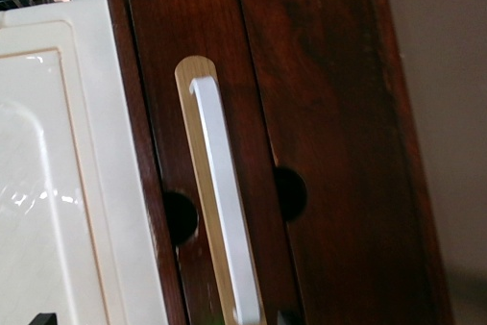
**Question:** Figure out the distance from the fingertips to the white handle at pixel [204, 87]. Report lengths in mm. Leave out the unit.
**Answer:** 132

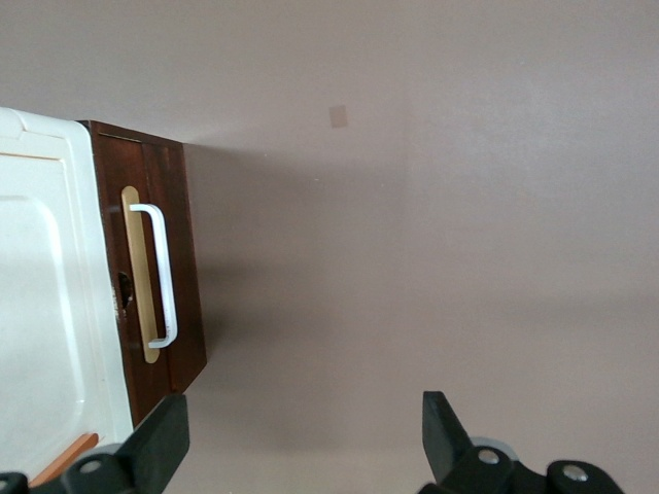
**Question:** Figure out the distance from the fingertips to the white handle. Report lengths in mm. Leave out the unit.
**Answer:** 357

